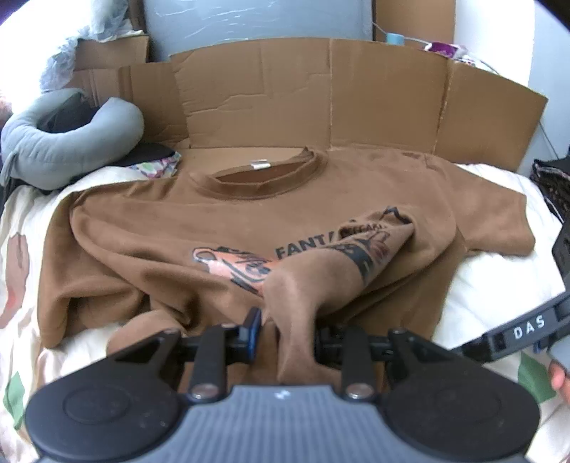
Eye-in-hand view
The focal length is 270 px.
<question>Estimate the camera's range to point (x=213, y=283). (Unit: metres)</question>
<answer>around 0.190 m</answer>
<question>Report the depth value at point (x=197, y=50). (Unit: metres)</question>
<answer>around 0.383 m</answer>
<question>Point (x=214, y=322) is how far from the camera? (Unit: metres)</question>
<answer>around 0.198 m</answer>
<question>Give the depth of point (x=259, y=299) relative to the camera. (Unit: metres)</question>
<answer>around 0.187 m</answer>
